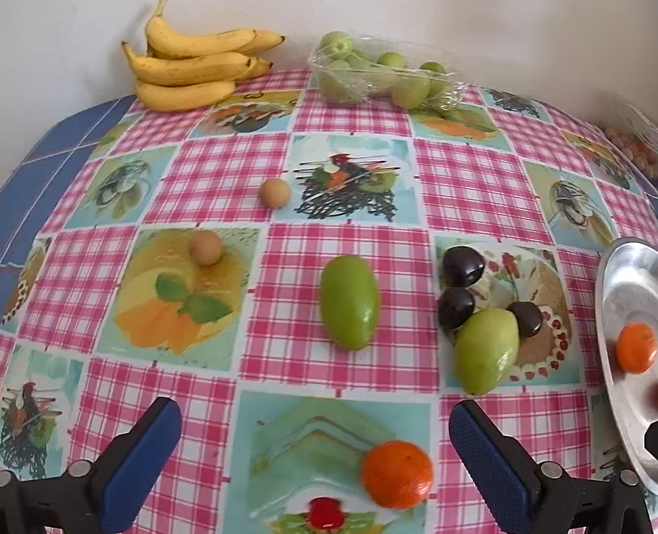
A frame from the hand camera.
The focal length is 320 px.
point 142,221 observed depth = 260 mm
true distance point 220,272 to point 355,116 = 231 mm
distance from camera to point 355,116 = 334 mm
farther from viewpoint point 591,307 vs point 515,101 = point 515,101
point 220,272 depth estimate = 227 mm
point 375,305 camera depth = 183 mm
